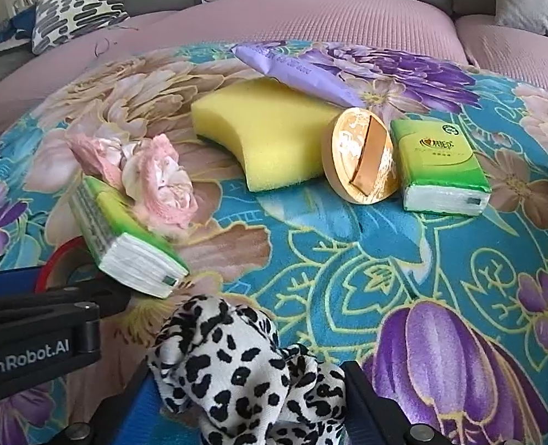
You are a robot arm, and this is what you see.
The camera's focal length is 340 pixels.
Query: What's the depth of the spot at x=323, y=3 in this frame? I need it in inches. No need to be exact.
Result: 21 inches
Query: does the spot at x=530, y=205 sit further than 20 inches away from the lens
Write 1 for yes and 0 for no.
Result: 0
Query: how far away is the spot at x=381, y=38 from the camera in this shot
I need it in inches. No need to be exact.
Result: 16 inches
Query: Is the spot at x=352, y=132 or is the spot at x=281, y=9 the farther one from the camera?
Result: the spot at x=281, y=9
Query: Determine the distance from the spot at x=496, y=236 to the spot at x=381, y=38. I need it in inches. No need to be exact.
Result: 14 inches
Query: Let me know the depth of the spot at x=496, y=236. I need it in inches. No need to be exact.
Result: 6 inches
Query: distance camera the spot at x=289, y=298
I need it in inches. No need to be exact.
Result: 6 inches
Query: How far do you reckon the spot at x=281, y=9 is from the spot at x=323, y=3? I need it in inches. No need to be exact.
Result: 3 inches
